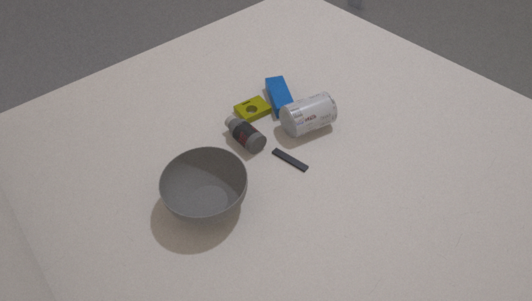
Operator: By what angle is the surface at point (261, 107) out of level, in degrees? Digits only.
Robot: 1
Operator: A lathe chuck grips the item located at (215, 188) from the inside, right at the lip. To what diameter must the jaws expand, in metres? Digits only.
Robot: 0.15
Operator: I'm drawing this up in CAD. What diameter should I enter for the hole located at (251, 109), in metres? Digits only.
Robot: 0.03
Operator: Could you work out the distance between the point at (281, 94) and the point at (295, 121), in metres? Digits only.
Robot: 0.13
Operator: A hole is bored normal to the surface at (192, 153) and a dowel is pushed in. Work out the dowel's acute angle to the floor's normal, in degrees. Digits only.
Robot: 86
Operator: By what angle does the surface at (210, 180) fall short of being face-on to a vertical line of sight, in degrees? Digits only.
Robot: 34
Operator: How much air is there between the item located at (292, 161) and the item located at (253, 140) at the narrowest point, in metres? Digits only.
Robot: 0.02
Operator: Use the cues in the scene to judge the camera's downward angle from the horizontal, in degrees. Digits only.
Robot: 49
